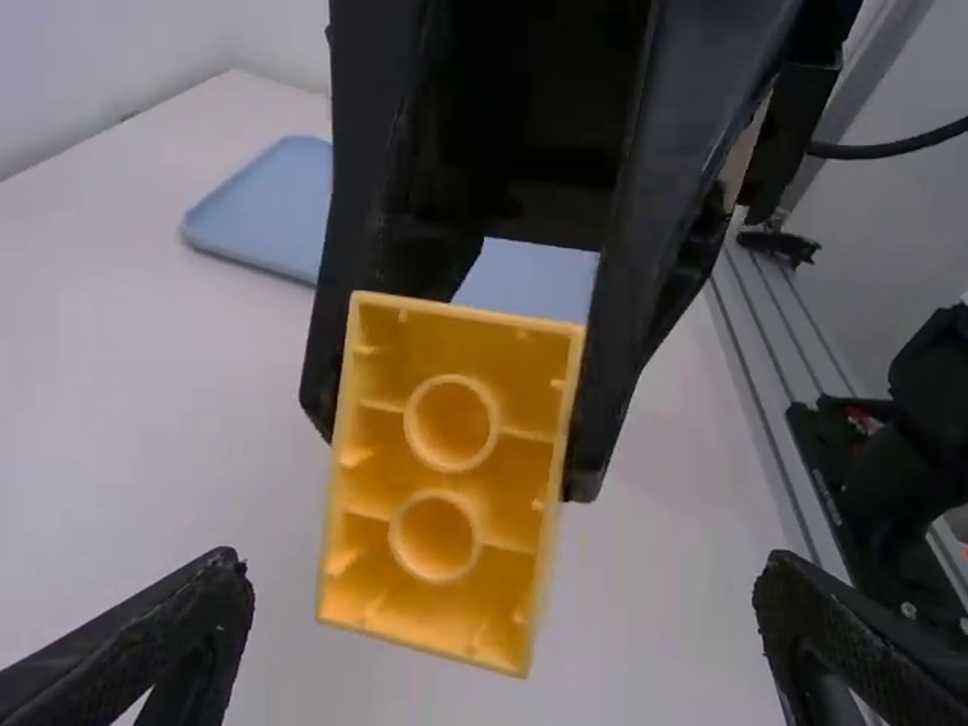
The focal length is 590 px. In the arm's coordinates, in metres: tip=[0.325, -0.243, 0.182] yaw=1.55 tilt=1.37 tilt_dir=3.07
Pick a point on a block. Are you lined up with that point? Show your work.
Block: pixel (442, 481)
Spot straight below the gripper: (499, 583)
Gap right in the image ≈ -0.013 m
Gap up in the image ≈ 0.002 m
Image right, in the arm's axes = (cos(yaw), sin(yaw)) = (cos(1.55), sin(1.55)) = (0.021, 1.000)
Image up, in the arm's axes = (-sin(yaw), cos(yaw)) = (-1.000, 0.021)
Move = gap right × image right + gap up × image up = -0.013 × (0.021, 1.000) + 0.002 × (-1.000, 0.021) = (-0.002, -0.013) m
New position = tip + move = (0.325, -0.243) + (-0.002, -0.013) = (0.323, -0.256) m
Distance to move = √((-0.002)² + (-0.013)²) = 0.013 m
Lined up (within 0.02 m)? 0.013 < 0.02, so yes
